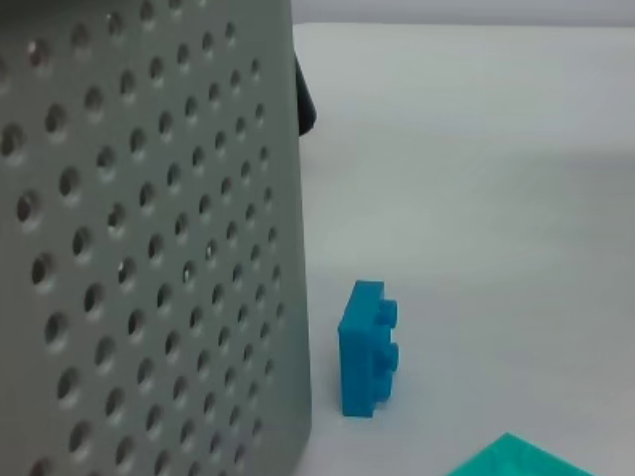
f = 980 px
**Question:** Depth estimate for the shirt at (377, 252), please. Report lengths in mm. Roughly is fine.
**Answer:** This photo doesn't show any shirt.

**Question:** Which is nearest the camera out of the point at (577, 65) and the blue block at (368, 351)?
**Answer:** the blue block at (368, 351)

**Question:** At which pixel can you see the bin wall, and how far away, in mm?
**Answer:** (86, 240), 161 mm

